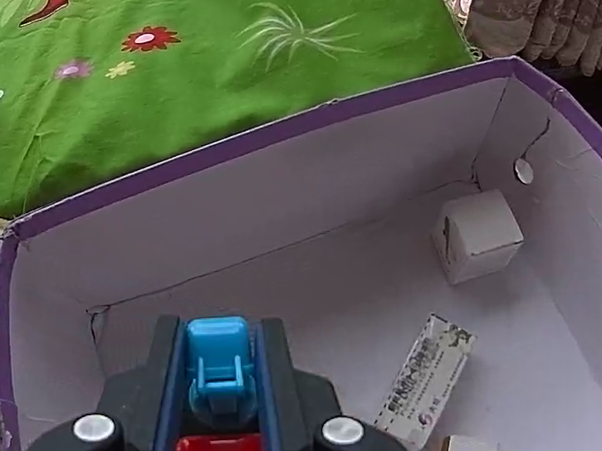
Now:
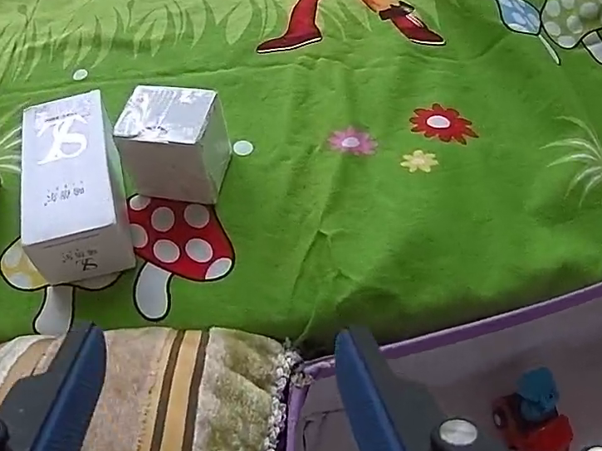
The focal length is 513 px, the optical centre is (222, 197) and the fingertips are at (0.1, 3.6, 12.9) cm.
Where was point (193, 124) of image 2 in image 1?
out of view
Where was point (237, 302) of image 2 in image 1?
out of view
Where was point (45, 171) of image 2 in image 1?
out of view
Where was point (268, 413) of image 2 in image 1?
out of view
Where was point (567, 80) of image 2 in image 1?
out of view
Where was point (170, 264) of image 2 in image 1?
out of view
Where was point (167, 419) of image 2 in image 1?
out of view
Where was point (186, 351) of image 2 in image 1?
out of view
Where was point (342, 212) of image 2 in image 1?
[55, 119]
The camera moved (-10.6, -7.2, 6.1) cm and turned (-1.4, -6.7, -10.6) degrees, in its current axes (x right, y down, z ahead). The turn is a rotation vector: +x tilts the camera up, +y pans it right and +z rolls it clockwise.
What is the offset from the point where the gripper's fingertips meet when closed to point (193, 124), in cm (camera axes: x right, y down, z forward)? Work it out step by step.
In image 1: out of view, so can't triangulate
Depth ≈ 21.1 cm
Right of the camera = (x - centre x) · depth / focal length = (193 - 222) · 21.1 / 513 = -1.2 cm
Down from the camera = (y - centre y) · depth / focal length = (124 - 197) · 21.1 / 513 = -3.0 cm
Offset = (right, down, depth) - fingertips = (-1.2, -3.0, 21.1) - (0.1, 3.6, 12.9) = (-1.3, -6.6, 8.2) cm
Between the fingers? no
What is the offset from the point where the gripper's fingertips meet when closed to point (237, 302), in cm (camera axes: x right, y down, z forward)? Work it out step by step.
In image 1: out of view, so can't triangulate
Depth ≈ 21.1 cm
Right of the camera = (x - centre x) · depth / focal length = (237 - 222) · 21.1 / 513 = 0.6 cm
Down from the camera = (y - centre y) · depth / focal length = (302 - 197) · 21.1 / 513 = 4.3 cm
Offset = (right, down, depth) - fingertips = (0.6, 4.3, 21.1) - (0.1, 3.6, 12.9) = (0.5, 0.7, 8.2) cm
Between the fingers? no
